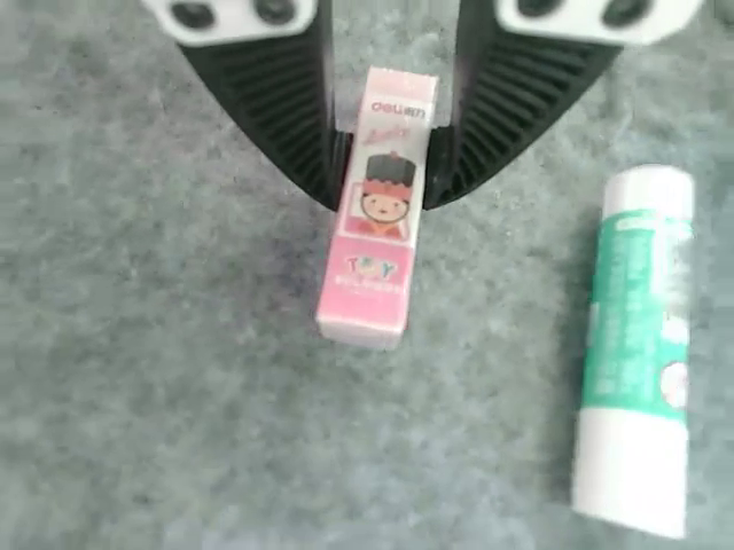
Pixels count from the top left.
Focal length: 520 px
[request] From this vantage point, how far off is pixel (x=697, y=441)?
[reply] Roughly 12.7 cm.
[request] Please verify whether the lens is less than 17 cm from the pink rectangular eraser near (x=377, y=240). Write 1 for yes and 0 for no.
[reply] 1
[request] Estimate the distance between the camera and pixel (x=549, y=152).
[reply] Roughly 15.0 cm.
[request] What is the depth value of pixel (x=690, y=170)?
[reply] Roughly 15.0 cm.
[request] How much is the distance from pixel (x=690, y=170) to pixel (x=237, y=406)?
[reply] Roughly 14.2 cm.
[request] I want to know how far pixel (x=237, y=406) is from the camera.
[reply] Roughly 12.6 cm.
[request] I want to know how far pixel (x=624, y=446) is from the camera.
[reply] Roughly 10.8 cm.
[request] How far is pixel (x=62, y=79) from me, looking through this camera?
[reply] Roughly 15.5 cm.
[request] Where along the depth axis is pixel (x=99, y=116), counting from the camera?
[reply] Roughly 15.1 cm.
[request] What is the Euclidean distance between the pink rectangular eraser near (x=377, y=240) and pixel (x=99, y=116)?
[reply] Roughly 9.8 cm.
